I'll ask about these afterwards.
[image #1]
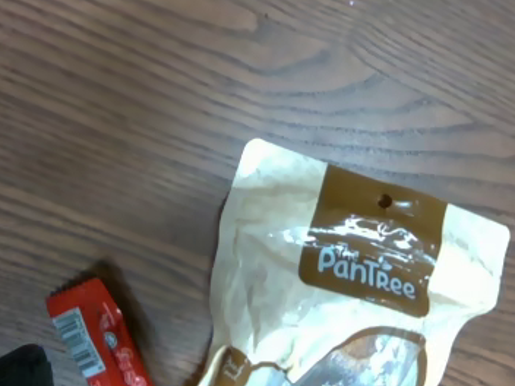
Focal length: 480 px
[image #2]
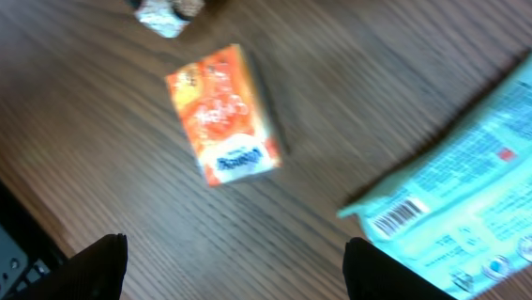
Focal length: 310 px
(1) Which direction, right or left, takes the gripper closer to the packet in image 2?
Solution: Right
